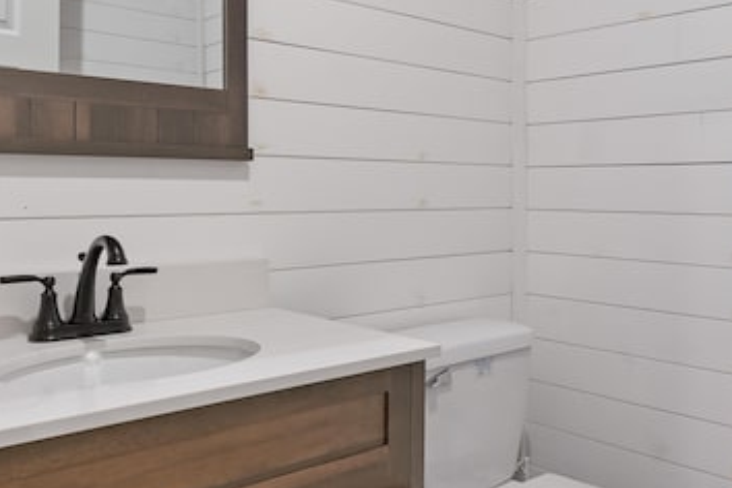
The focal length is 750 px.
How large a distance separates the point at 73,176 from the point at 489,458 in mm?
1092

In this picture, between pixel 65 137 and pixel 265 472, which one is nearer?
pixel 265 472

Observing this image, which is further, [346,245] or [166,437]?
[346,245]

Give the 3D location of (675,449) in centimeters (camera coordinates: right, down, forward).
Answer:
(76, 51, 181)

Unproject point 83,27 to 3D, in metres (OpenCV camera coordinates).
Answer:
(-0.51, -0.40, 1.42)

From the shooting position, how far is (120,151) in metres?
1.44

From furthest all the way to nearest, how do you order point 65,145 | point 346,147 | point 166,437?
point 346,147 → point 65,145 → point 166,437

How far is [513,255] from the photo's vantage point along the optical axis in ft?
7.13

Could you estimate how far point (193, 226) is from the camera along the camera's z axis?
155 cm

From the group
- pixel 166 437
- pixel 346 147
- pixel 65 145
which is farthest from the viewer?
pixel 346 147

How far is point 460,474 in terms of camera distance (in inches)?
68.4

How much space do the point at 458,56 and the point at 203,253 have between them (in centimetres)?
89

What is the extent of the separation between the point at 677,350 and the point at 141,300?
4.03 ft

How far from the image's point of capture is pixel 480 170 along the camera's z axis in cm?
207

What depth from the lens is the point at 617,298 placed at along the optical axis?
1.92 metres

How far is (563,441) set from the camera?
2.08 meters

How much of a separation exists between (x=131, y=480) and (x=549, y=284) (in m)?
1.41

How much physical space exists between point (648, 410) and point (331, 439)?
3.44 feet

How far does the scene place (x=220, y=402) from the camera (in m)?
1.02

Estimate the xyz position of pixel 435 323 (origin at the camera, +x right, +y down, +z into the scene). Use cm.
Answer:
(18, 20, 196)

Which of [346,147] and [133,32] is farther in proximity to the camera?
[346,147]

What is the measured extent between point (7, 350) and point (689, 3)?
1583 millimetres

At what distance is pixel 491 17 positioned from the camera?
207cm
